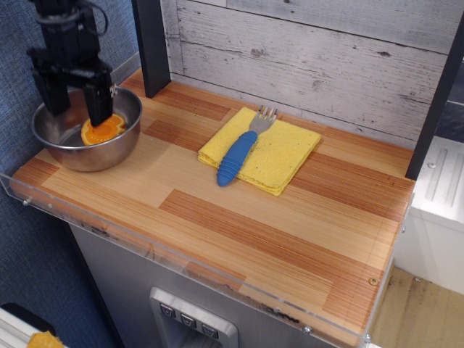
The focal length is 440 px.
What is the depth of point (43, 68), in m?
0.448
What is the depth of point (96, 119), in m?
0.447
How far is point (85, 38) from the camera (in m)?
0.427
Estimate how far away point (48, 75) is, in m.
0.450
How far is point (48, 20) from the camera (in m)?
0.390
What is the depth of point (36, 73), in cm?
44.4
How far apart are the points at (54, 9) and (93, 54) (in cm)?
6.0
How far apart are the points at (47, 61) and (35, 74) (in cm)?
2.3
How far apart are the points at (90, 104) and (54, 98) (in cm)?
5.8
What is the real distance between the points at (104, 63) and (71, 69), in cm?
3.1
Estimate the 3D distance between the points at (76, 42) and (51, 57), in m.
0.031
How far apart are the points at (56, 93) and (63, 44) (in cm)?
7.5
